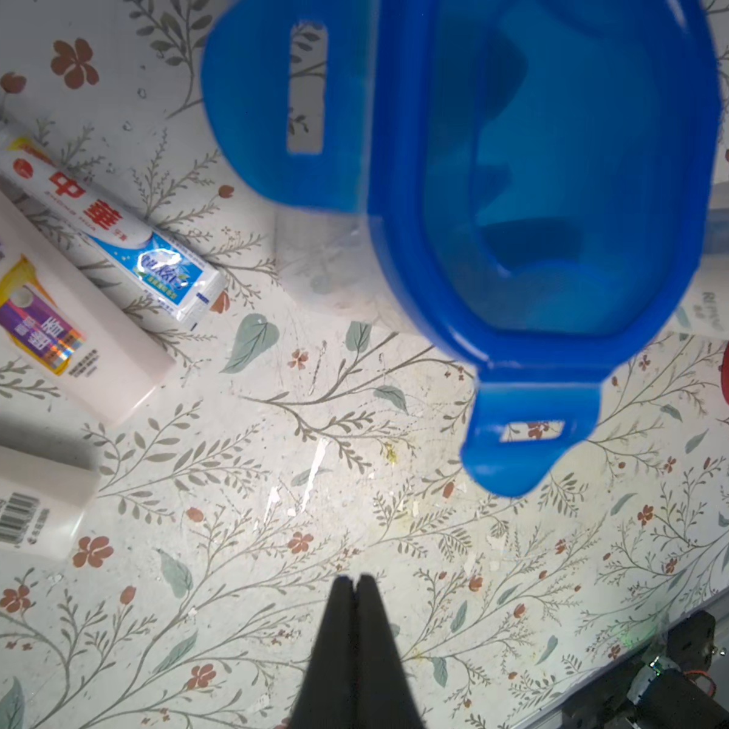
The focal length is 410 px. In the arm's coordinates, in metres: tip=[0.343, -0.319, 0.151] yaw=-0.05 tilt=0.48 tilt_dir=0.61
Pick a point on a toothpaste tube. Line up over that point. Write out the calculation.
Toothpaste tube: pixel (96, 220)
Going straight down, the gripper lands at: (253, 423)
Offset right in the picture ≈ -0.060 m
Offset up in the picture ≈ 0.090 m
Picture right, in the arm's axes = (cos(yaw), sin(yaw)) = (cos(-0.05), sin(-0.05)) = (0.999, -0.050)
Picture up, in the arm's axes = (-sin(yaw), cos(yaw)) = (0.050, 0.999)
Move = offset right · picture right + offset up · picture up = -0.060 · (0.999, -0.050) + 0.090 · (0.050, 0.999) = (-0.055, 0.093) m
New position = tip + move = (0.343, -0.319) + (-0.055, 0.093) = (0.288, -0.226) m
Distance to move = √((-0.055)² + 0.093²) = 0.108 m
Lined up already (within 0.02 m)? 0.108 ≥ 0.02, so no
